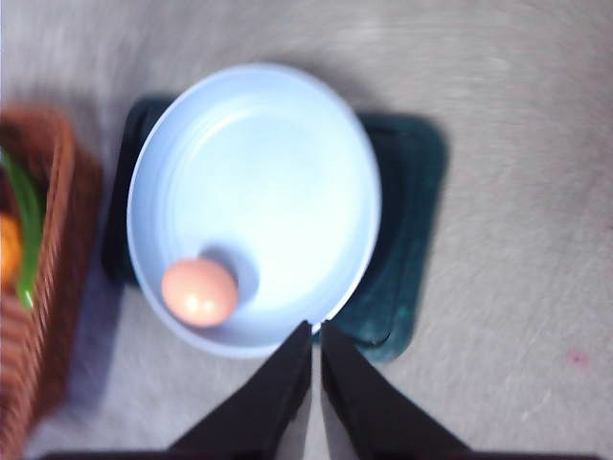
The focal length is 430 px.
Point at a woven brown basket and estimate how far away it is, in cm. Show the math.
Pixel: (36, 134)
Edges: (50, 109), (50, 408)
Span in the image = 408 − 109 = 299 px
True span ≈ 24.4 cm
Depth = focal length × true span / span in the image = 430 × 24.4 / 299 = 35.1 cm
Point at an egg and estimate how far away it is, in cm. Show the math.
Pixel: (198, 287)
Edges: (162, 292), (237, 292)
Span in the image = 237 − 162 = 75 px
True span ≈ 5.1 cm
Depth = focal length × true span / span in the image = 430 × 5.1 / 75 = 29.2 cm
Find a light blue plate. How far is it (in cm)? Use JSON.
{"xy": [256, 176], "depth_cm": 32.1}
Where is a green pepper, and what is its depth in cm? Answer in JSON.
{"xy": [29, 200], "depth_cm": 38.1}
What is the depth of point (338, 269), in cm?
28.6
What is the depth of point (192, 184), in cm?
34.2
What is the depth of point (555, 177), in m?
0.254
